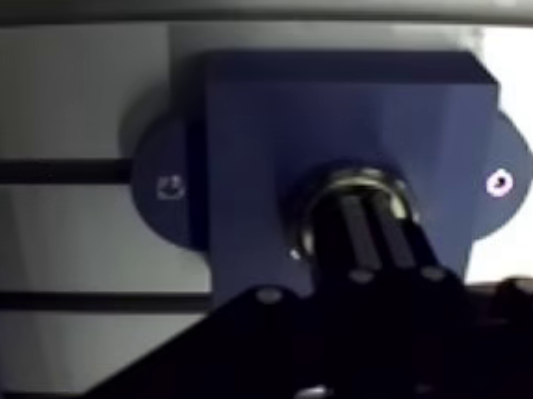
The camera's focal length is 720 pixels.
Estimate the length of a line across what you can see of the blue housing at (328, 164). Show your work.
Real size ~ 11.4 cm
Edges: (130, 187), (525, 142)
Size in pixels = sqrt((525 - 130)**2 + (187 - 142)**2) = 398 px
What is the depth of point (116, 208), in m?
0.215
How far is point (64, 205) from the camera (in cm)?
21.4
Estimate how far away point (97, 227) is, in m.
0.218
